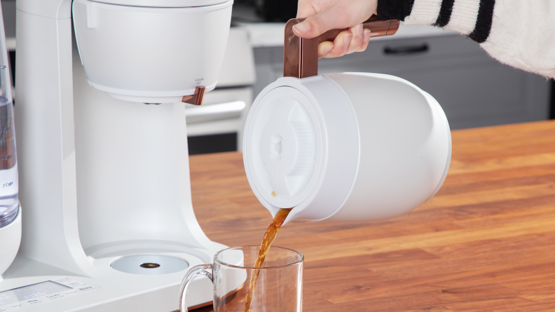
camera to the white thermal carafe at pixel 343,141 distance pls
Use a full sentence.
From where the picture was taken, the white thermal carafe at pixel 343,141 is about 82.1cm away.
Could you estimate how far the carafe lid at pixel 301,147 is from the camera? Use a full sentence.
In this image, the depth of the carafe lid at pixel 301,147 is roughly 84.8cm.
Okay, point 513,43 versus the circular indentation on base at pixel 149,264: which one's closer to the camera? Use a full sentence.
Comparing point 513,43 with the circular indentation on base at pixel 149,264, the nearer to the camera is point 513,43.
